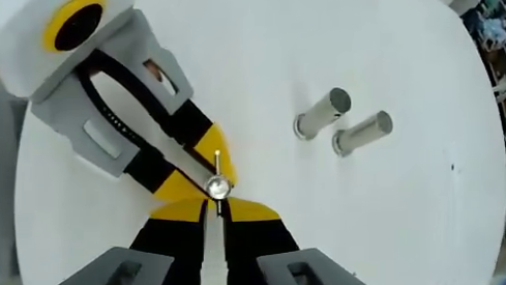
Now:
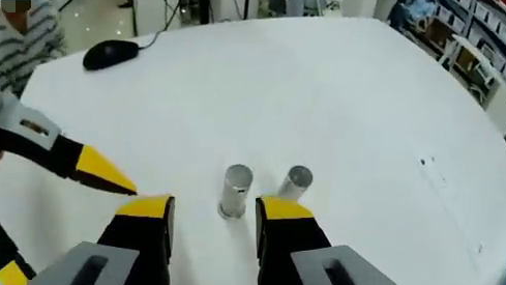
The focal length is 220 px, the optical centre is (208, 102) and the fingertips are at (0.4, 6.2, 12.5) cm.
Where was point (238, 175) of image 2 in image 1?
[339, 98]
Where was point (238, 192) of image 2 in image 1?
[334, 115]
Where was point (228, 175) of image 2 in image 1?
[330, 96]
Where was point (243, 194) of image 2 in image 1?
[337, 118]
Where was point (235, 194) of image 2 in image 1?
[325, 116]
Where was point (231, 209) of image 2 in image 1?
[307, 130]
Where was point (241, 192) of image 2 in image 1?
[337, 116]
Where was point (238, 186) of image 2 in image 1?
[337, 109]
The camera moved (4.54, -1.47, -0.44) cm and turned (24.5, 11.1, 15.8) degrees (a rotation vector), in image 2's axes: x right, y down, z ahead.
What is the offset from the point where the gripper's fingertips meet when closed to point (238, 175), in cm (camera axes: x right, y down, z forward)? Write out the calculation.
Match in image 1: (339, 98)
Lens distortion: too large to triangulate
Depth by eye ≈ 14.2 cm
Right of the camera ≈ 2.0 cm
Down from the camera ≈ 4.9 cm
From the fingertips = (right, down, depth) - fingertips = (2.0, 4.9, 14.2) - (0.4, 6.2, 12.5) = (1.6, -1.3, 1.7) cm
Would the fingertips close on that exact spot? no
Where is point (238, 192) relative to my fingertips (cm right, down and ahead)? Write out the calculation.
Match in image 1: (334, 115)
Lens distortion: too large to triangulate
Depth by eye ≈ 13.8 cm
Right of the camera ≈ 2.0 cm
Down from the camera ≈ 6.0 cm
From the fingertips = (right, down, depth) - fingertips = (2.0, 6.0, 13.8) - (0.4, 6.2, 12.5) = (1.6, -0.2, 1.3) cm
Would the fingertips close on that exact spot? maybe
